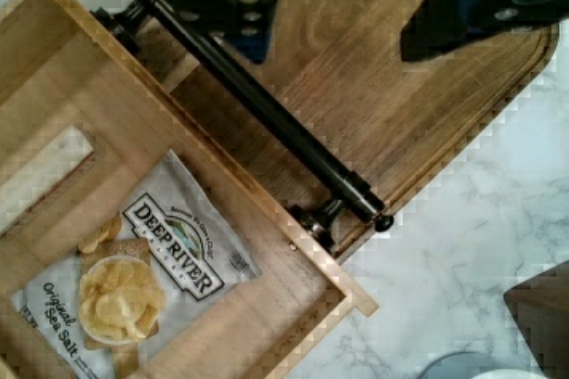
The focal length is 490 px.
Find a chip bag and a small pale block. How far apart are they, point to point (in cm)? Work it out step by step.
Chip bag: pixel (138, 275), depth ~ 39.8 cm
Small pale block: pixel (31, 183), depth ~ 41.8 cm
Difference across the image ~ 12.0 cm
Depth difference = 41.8 - 39.8 = 2.0 cm
Straight-line distance = sqrt(difference across the image**2 + depth difference**2) = sqrt(12.0**2 + 2.0**2) = 12.2 cm
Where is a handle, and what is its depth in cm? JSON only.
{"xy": [267, 115], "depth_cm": 38.3}
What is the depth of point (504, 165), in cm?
44.3
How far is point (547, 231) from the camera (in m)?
0.435
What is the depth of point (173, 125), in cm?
44.6
